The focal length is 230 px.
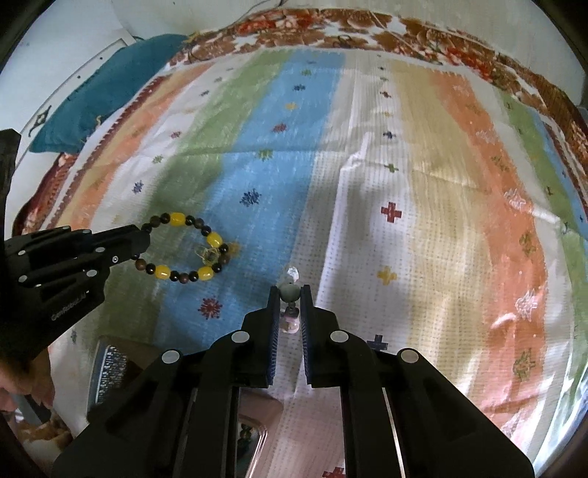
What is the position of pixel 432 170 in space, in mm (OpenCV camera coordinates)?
(154, -78, 208)

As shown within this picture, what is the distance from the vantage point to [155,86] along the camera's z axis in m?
0.476

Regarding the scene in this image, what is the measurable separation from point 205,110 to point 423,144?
1.136 feet

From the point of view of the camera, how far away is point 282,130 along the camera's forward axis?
0.882ft

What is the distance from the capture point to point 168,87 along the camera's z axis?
437 mm

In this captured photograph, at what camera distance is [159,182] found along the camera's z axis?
10.47 inches

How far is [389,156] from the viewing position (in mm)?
223

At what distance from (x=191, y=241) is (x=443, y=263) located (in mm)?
246

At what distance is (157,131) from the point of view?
328 mm

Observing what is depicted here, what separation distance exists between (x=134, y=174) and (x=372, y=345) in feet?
1.262

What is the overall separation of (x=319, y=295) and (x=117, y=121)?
0.695 meters

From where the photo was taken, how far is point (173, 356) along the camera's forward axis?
0.063m

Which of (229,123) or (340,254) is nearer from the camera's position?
(340,254)

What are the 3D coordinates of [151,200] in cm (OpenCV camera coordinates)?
(-18.7, -5.3, 25.4)

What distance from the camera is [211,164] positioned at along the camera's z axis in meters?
0.263

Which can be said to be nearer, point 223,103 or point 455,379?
point 455,379

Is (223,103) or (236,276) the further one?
(223,103)

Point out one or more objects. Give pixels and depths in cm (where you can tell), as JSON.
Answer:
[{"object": "yellow-and-brown bead bracelet", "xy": [185, 250]}, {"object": "striped cloth", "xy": [422, 176], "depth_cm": 20.6}]
